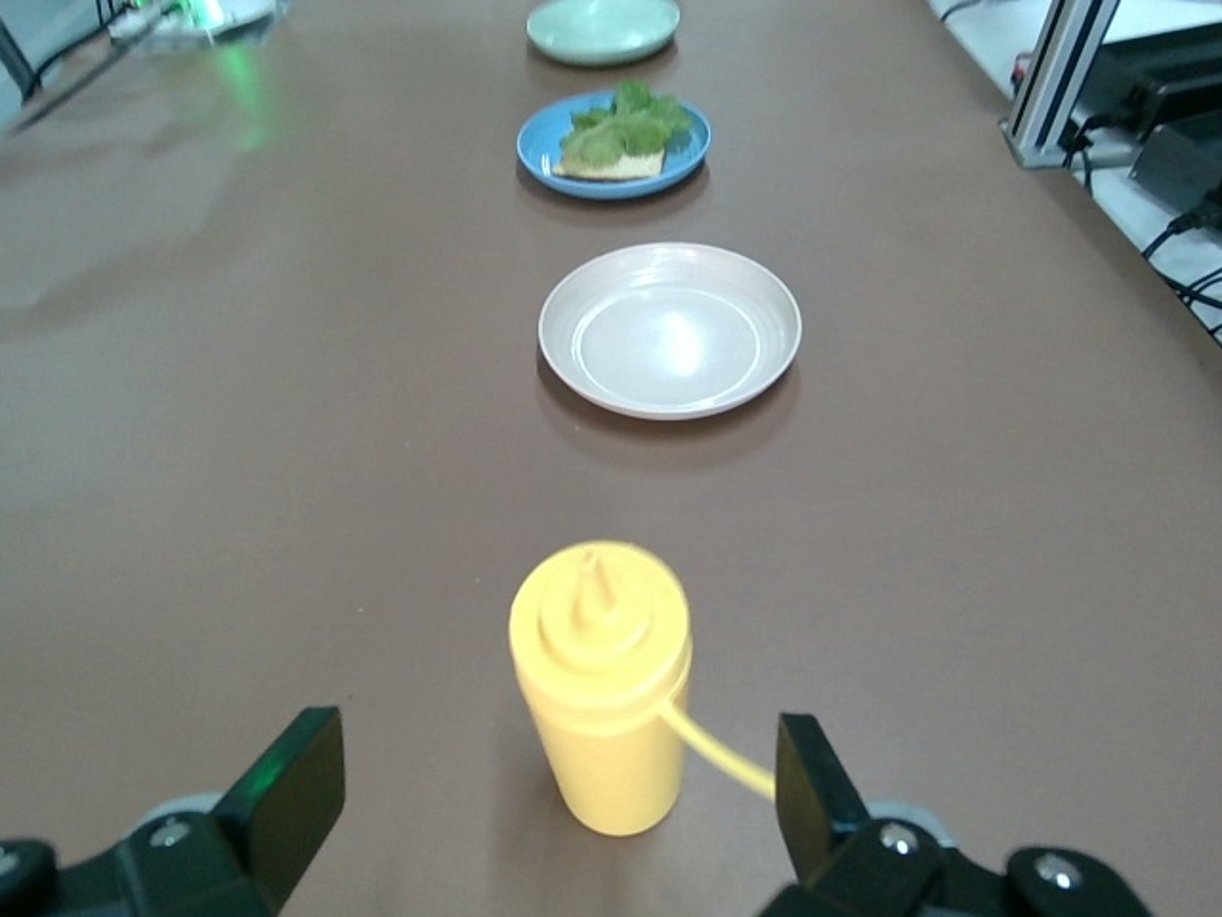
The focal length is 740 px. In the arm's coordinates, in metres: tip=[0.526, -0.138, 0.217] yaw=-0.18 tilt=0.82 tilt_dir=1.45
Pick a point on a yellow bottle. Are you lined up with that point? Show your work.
Yellow bottle: at (602, 690)
Going straight down, the gripper lands at: (623, 907)
Offset right in the picture ≈ 0.003 m
Offset up in the picture ≈ 0.034 m
Picture right, in the arm's axes = (cos(yaw), sin(yaw)) = (cos(-0.18), sin(-0.18)) = (0.984, -0.179)
Picture up, in the arm's axes = (-sin(yaw), cos(yaw)) = (0.179, 0.984)
Move = offset right · picture right + offset up · picture up = 0.003 · (0.984, -0.179) + 0.034 · (0.179, 0.984) = (0.009, 0.033) m
Goal = tip + move = (0.526, -0.138) + (0.009, 0.033) = (0.535, -0.105) m
Length of the move = √(0.009² + 0.033²) = 0.034 m
Lined up (within 0.02 m)? 0.034 ≥ 0.02, so no
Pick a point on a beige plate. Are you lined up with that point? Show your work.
Beige plate: at (669, 331)
Going straight down, the gripper lands at: (623, 907)
Offset right in the picture ≈ 0.043 m
Offset up in the picture ≈ 0.392 m
Picture right, in the arm's axes = (cos(yaw), sin(yaw)) = (cos(-0.18), sin(-0.18)) = (0.984, -0.179)
Picture up, in the arm's axes = (-sin(yaw), cos(yaw)) = (0.179, 0.984)
Move = offset right · picture right + offset up · picture up = 0.043 · (0.984, -0.179) + 0.392 · (0.179, 0.984) = (0.112, 0.378) m
Goal = tip + move = (0.526, -0.138) + (0.112, 0.378) = (0.638, 0.240) m
Length of the move = √(0.112² + 0.378²) = 0.394 m
Lined up (within 0.02 m)? 0.394 ≥ 0.02, so no
